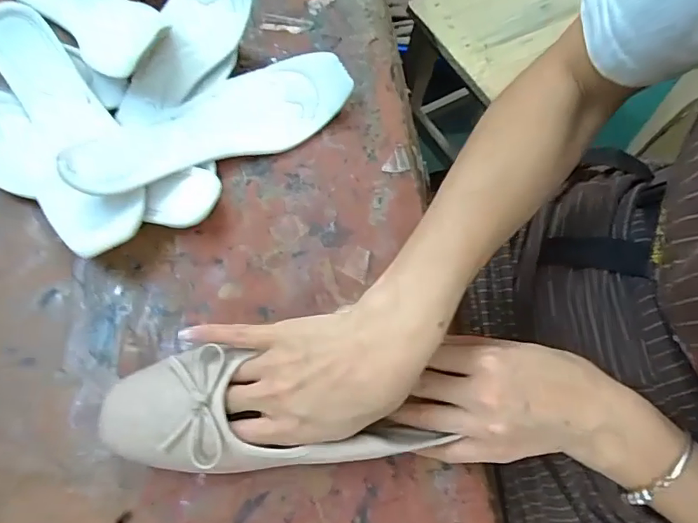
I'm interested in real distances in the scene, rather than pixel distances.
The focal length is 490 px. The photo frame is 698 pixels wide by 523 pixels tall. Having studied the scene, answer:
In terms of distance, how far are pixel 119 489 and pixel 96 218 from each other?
188 millimetres

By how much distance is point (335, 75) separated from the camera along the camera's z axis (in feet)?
1.38

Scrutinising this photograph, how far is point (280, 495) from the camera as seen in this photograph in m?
0.33

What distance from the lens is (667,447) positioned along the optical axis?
0.947ft

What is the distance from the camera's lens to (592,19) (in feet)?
0.90

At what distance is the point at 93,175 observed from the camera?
13.71 inches

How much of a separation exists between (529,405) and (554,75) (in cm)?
20.5

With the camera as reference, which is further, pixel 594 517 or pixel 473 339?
pixel 594 517

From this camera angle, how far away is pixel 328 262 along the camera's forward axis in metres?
0.39

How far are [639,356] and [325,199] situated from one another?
260 millimetres

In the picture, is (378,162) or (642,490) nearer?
(642,490)

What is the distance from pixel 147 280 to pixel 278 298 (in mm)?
102

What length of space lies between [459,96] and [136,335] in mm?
903

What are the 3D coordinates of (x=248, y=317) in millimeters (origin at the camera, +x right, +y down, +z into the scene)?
(-76, 42, 367)

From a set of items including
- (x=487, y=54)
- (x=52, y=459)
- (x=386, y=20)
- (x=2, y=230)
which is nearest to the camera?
(x=52, y=459)

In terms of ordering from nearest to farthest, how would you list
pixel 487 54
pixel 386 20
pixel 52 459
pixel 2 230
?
pixel 52 459 < pixel 2 230 < pixel 386 20 < pixel 487 54

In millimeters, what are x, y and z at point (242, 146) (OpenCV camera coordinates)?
(-90, -97, 412)

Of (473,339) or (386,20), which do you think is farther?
(386,20)

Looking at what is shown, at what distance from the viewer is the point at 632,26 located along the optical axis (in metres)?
0.25

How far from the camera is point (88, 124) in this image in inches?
15.91

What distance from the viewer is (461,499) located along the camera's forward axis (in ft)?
1.09

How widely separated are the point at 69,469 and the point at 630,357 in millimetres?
393

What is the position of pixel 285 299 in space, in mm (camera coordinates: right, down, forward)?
(-49, 29, 375)
